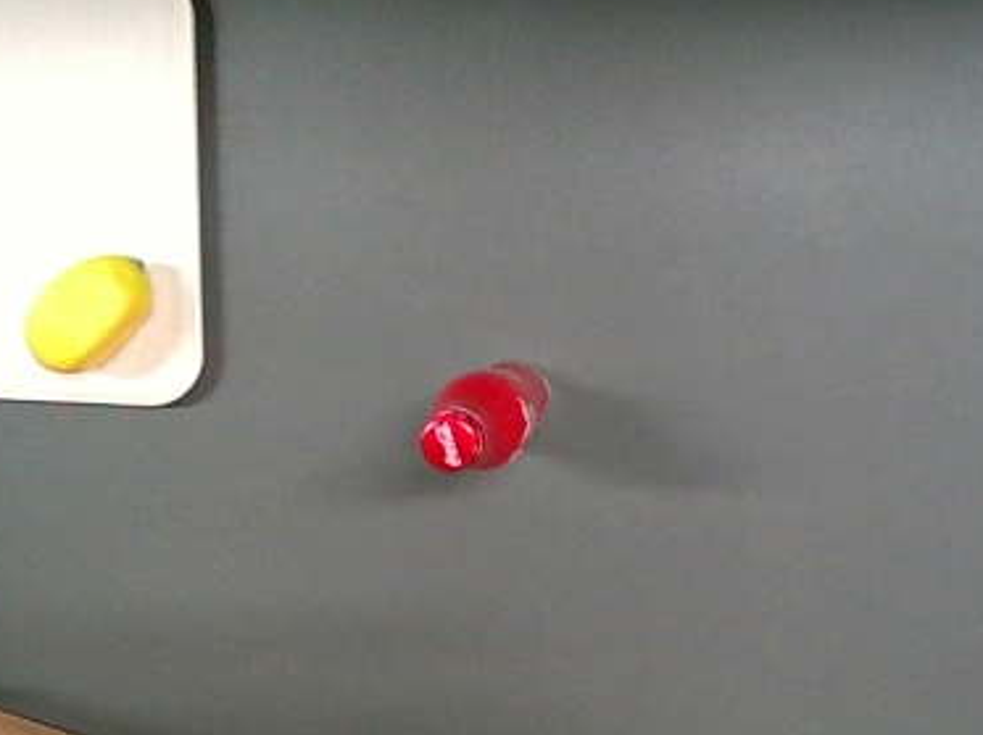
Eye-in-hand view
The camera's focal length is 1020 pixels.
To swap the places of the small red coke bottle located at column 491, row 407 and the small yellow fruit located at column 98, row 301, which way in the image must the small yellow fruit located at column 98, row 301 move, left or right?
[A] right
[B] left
[A]
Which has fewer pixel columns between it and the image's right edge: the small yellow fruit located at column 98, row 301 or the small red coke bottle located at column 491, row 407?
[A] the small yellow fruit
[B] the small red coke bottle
[B]
